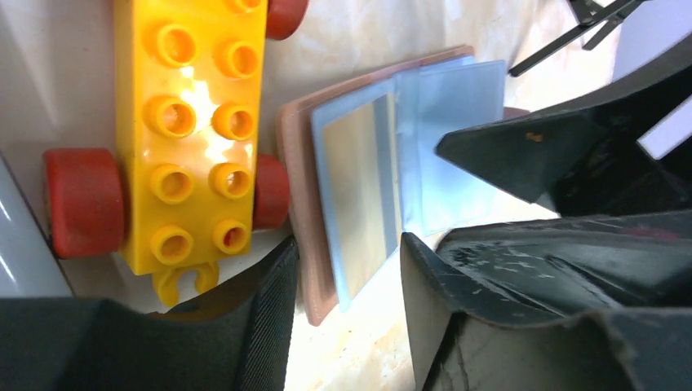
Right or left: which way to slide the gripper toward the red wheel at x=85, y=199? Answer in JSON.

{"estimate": "left"}

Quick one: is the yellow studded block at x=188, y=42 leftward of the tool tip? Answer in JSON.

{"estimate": true}

